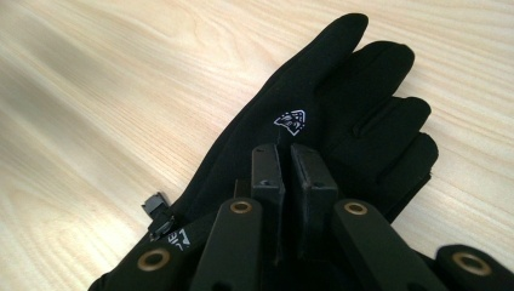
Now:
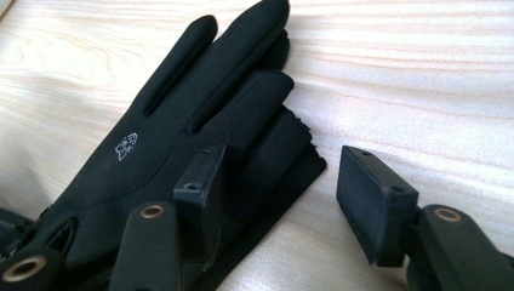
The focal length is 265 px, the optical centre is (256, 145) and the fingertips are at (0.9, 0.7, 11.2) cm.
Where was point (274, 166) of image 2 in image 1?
[374, 167]
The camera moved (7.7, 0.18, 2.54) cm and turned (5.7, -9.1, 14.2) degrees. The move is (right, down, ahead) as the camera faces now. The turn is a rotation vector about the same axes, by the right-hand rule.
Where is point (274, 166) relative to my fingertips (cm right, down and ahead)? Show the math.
Same point in image 1: (374, 167)
Lens distortion: small
Corrected for the turn = (374, 167) rotated by (-5.7, 9.1, -14.2) degrees = (435, 159)
Parallax in x = 435 - 274 = 161 px
Pixels from centre = 435 - 256 = 179 px
Depth = (focal length * move right - pixels from centre * move ahead) / parallax = (265 * 7.7 - 179 * 2.54) / 161 = (2040.5 - 454.66) / 161 = 1585.84 / 161 = 9.8 cm
Right of the camera = (x - centre x) * depth / focal length = (274 - 256) * 9.8 / 265 = 0.7 cm
Down from the camera = (y - centre y) * depth / focal length = (166 - 145) * 9.8 / 265 = 0.8 cm
Offset = (right, down, depth) - fingertips = (0.7, 0.8, 9.8) - (0.9, 0.7, 11.2) = (-0.2, 0.1, -1.4) cm
Is that point where the fingertips would close? yes
